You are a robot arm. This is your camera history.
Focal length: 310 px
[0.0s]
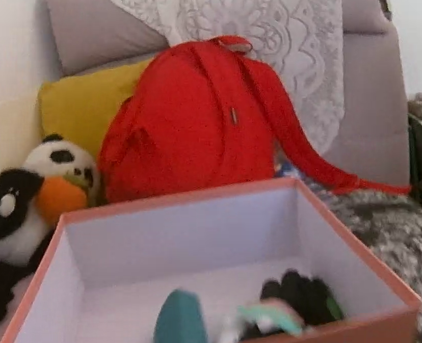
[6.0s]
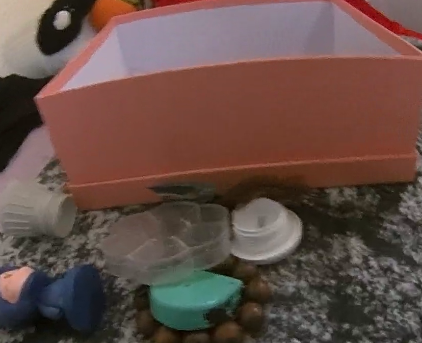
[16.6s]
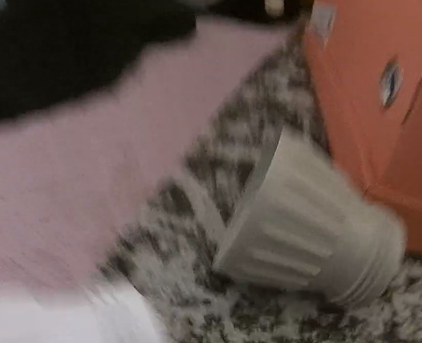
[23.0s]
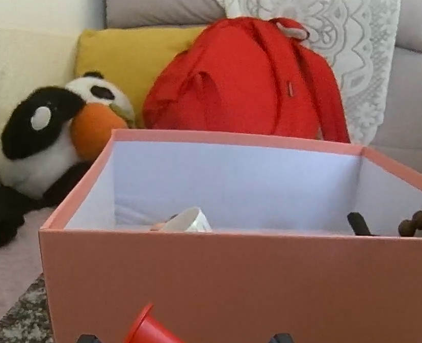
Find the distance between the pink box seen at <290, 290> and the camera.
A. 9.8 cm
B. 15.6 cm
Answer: B
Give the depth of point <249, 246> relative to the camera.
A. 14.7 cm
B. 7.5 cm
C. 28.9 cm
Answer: A
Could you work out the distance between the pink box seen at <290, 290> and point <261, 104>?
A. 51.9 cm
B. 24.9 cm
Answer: A
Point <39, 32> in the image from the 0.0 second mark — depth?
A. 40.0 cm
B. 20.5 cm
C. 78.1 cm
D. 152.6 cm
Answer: C
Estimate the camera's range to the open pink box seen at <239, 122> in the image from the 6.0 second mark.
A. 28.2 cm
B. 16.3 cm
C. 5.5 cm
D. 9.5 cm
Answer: A
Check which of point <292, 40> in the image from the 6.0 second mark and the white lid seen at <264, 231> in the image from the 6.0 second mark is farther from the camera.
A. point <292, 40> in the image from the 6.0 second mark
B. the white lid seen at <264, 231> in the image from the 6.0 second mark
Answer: A
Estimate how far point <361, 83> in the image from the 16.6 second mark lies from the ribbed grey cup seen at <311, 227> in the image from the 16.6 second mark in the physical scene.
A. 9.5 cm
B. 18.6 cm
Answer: A
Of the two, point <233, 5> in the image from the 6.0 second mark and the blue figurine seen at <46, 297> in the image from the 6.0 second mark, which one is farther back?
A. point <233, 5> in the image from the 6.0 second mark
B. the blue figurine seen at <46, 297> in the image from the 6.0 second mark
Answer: A
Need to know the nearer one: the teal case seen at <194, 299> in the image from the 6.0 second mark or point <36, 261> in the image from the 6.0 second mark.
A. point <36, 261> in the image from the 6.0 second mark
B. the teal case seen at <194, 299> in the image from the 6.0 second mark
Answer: B
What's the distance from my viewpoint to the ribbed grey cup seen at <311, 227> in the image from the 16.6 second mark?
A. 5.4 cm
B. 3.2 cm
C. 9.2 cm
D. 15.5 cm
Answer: C
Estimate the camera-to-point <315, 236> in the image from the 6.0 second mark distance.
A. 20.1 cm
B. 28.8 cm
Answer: B
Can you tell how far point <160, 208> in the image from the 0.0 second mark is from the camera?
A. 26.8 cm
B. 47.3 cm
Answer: B
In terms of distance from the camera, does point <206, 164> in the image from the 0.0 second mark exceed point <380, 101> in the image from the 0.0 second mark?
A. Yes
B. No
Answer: B
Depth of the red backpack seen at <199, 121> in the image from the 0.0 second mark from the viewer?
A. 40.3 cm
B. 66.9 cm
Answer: B
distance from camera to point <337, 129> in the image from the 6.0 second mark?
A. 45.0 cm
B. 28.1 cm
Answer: B
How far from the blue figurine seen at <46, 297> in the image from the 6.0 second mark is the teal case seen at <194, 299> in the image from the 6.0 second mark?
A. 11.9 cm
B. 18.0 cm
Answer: A
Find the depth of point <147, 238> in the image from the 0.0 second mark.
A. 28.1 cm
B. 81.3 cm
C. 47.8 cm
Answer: C
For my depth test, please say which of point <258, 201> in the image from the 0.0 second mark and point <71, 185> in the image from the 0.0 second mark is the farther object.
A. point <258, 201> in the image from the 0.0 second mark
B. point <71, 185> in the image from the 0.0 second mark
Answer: B
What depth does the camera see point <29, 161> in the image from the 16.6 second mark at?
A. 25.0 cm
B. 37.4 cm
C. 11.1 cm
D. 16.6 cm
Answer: D
